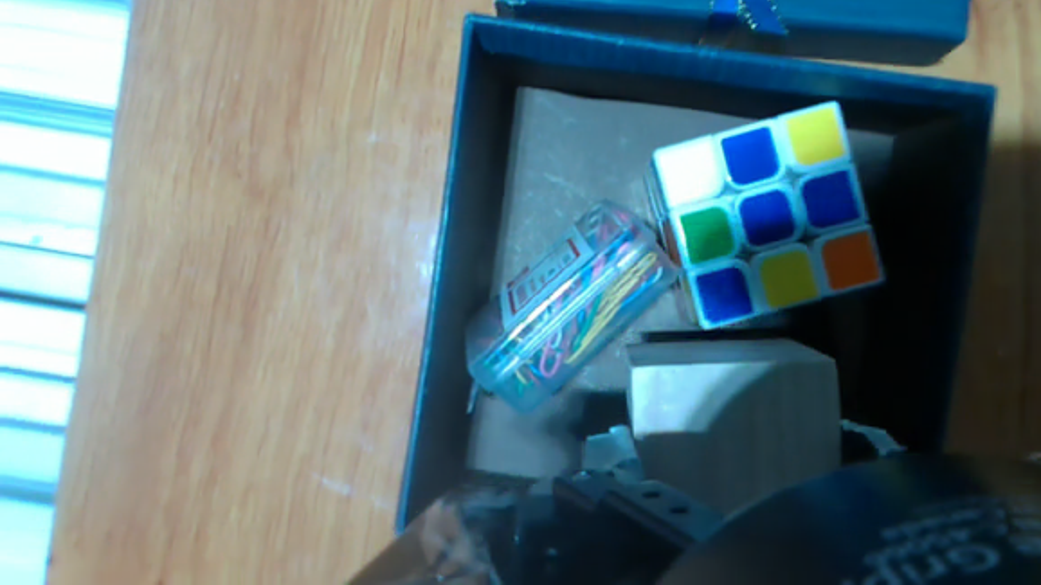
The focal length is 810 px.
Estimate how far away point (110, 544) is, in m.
0.299
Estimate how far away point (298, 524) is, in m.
0.298
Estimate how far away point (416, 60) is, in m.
0.296
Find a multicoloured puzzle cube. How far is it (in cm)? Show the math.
Position in the image: (753, 189)
Endpoints: (667, 244), (860, 191)
Apparent span = √((860 − 667)² + (244 − 191)²) = 200 px
Actual span ≈ 5.7 cm
Depth = focal length × actual span / apparent span = 810 × 5.7 / 200 = 23.1 cm
